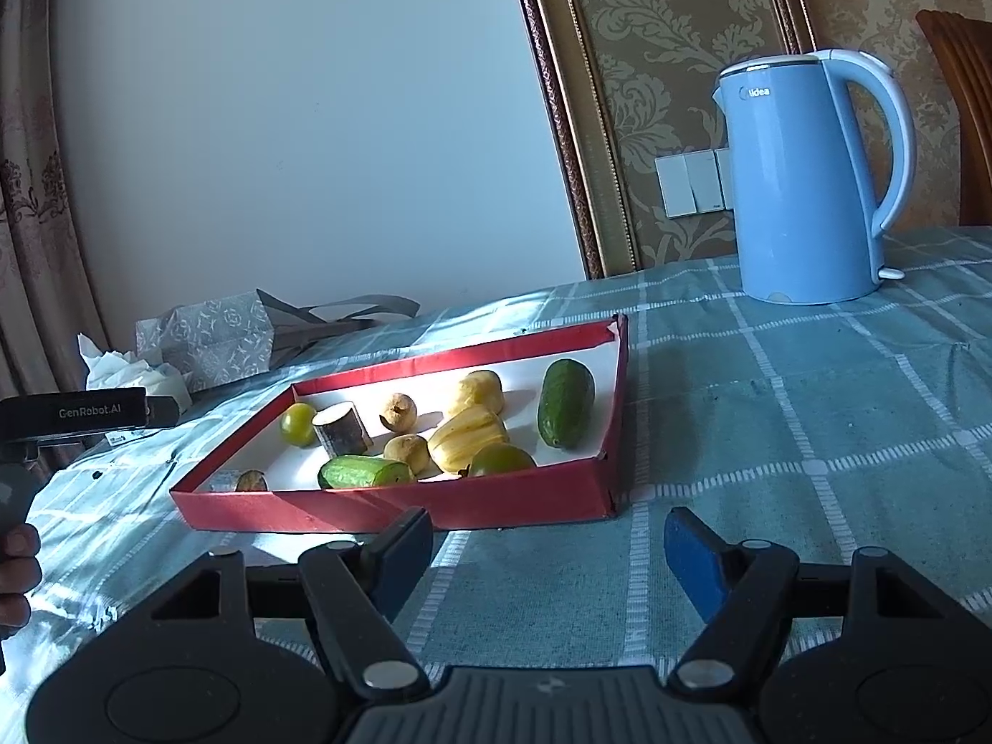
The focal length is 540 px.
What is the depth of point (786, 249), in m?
0.440
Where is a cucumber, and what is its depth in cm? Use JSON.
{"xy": [565, 403], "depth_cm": 30.4}
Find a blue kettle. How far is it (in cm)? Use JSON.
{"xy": [804, 178], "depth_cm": 40.8}
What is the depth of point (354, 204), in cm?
85.2
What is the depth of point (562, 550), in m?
0.233
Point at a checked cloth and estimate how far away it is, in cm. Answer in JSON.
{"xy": [876, 428], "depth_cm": 24.9}
